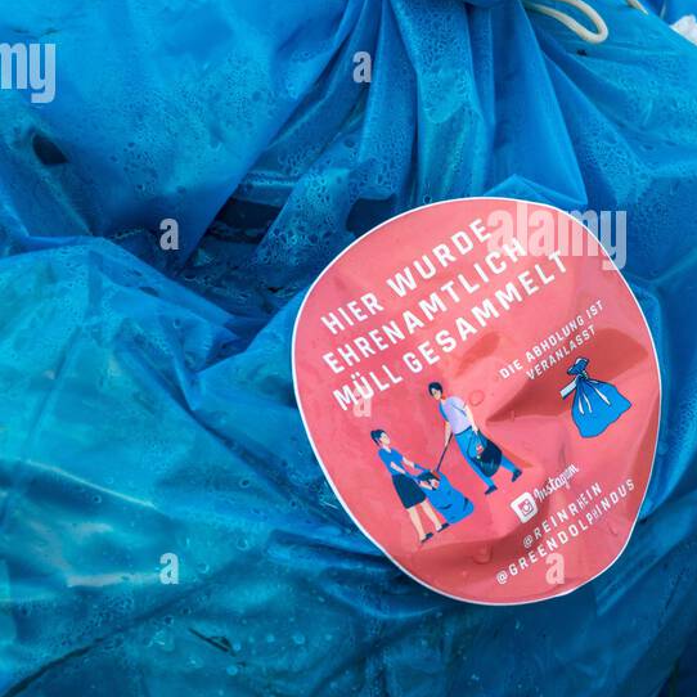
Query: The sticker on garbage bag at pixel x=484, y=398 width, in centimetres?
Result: Just about 17.1 centimeters.
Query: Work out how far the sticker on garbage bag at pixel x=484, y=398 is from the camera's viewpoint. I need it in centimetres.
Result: 119.4 centimeters or so.
